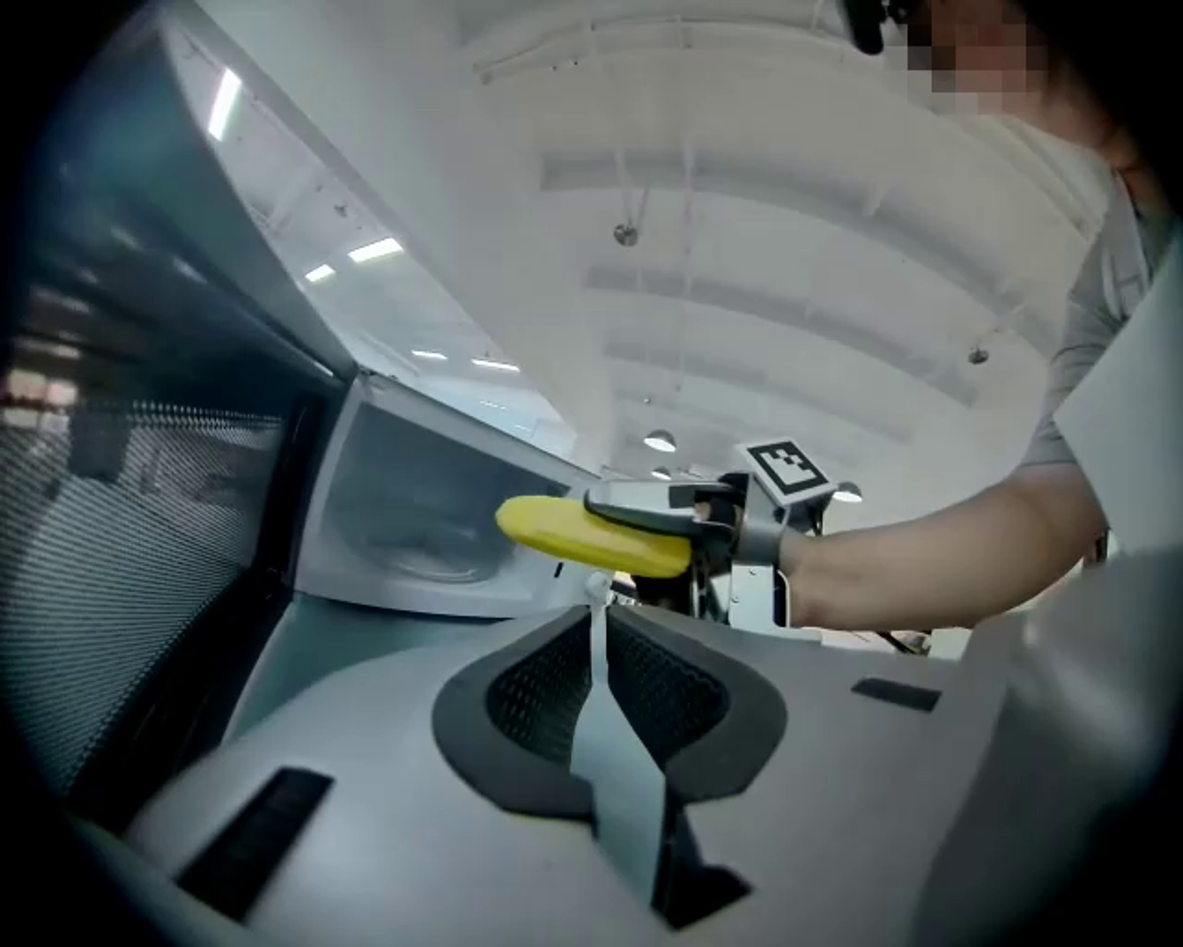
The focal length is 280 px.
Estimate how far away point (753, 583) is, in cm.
16.6
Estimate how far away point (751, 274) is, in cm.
242.8
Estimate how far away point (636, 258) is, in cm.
270.9
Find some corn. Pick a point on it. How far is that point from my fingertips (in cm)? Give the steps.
Where the fingertips would meet: pixel (613, 600), depth ≈ 11.0 cm
Corn: pixel (583, 537), depth ≈ 19.0 cm
Ahead = object depth − fingertip depth = 19.0 − 11.0 = 8.0 cm
Right of the fingertips ≈ -1.6 cm
Down from the fingertips ≈ -0.8 cm
Straight-line distance = √(ahead² + right² + down²) = √(8.0² + (-1.6)² + (-0.8)²) = 8.2 cm
